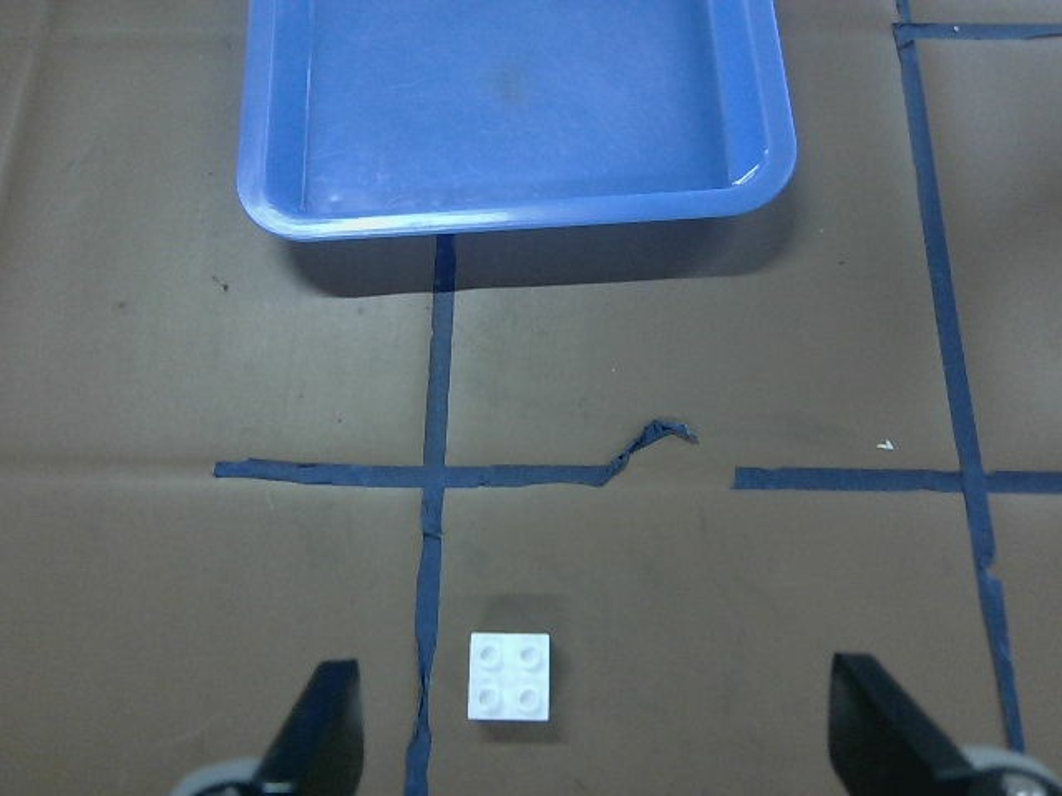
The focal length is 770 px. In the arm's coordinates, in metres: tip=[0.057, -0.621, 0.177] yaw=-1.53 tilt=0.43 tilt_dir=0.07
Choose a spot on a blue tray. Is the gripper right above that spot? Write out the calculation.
Blue tray: pixel (404, 116)
Where the gripper would land: (576, 667)
Gap right in the image ≈ -0.080 m
Gap up in the image ≈ 0.271 m
Image right, in the arm's axes = (cos(yaw), sin(yaw)) = (cos(-1.53), sin(-1.53)) = (0.041, -0.999)
Image up, in the arm's axes = (-sin(yaw), cos(yaw)) = (0.999, 0.041)
Move = gap right * image right + gap up * image up = -0.080 * (0.041, -0.999) + 0.271 * (0.999, 0.041) = (0.267, 0.091) m
Target = tip + move = (0.057, -0.621) + (0.267, 0.091) = (0.324, -0.530) m
Distance to move = sqrt(0.267^2 + 0.091^2) = 0.282 m
Lined up (within 0.02 m)? 0.282 >= 0.02, so no
